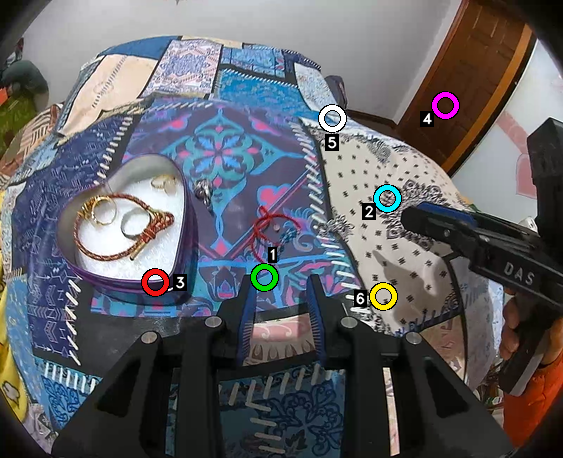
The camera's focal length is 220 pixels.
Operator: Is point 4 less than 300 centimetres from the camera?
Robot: Yes.
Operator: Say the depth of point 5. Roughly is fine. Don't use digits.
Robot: Forty-five centimetres.
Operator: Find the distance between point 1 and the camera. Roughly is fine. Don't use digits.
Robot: Fifteen centimetres.
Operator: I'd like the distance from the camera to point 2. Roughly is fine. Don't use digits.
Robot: Twenty-three centimetres.
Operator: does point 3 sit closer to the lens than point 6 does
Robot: Yes.
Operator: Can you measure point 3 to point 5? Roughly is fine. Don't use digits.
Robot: Forty-nine centimetres.
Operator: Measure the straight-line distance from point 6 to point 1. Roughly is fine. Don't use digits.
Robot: Ten centimetres.
